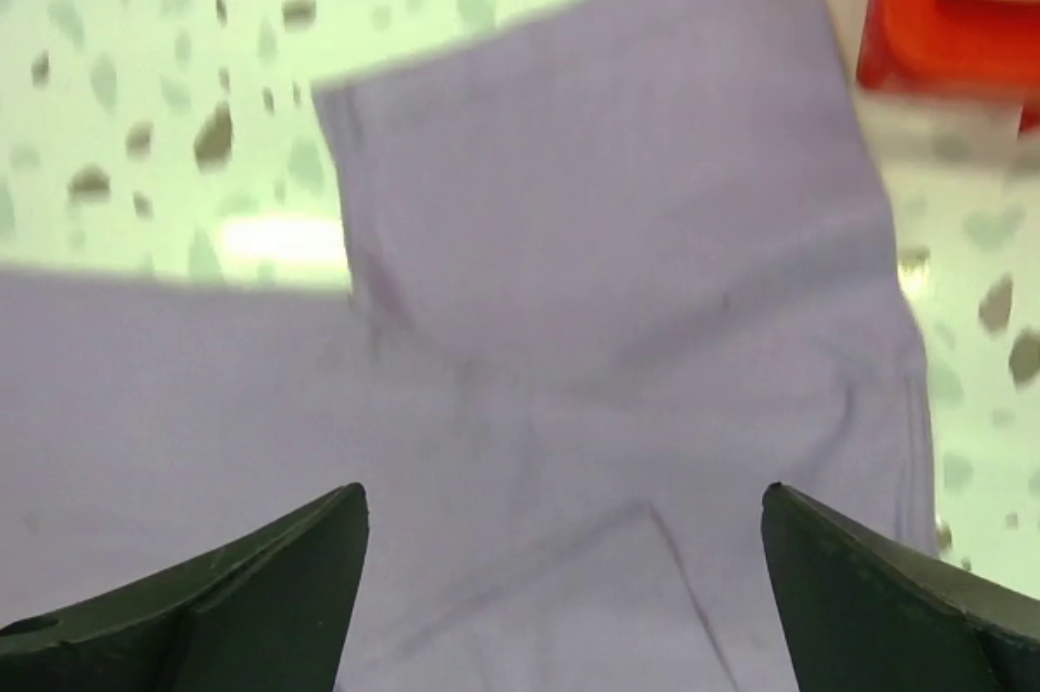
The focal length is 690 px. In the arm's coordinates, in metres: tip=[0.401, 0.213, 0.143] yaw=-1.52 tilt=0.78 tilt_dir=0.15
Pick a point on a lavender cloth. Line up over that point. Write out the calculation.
Lavender cloth: pixel (631, 316)
Spot straight below the gripper: (596, 435)
Error right in the image ≈ 0.013 m
Error up in the image ≈ 0.047 m
Image right, in the arm's axes = (cos(yaw), sin(yaw)) = (cos(-1.52), sin(-1.52)) = (0.051, -0.999)
Image up, in the arm's axes = (-sin(yaw), cos(yaw)) = (0.999, 0.051)
Move = error right · image right + error up · image up = 0.013 · (0.051, -0.999) + 0.047 · (0.999, 0.051) = (0.048, -0.011) m
Goal = tip + move = (0.401, 0.213) + (0.048, -0.011) = (0.449, 0.202) m
Length of the move = √(0.048² + (-0.011)²) = 0.049 m
Lined up already (within 0.02 m)? 0.049 ≥ 0.02, so no
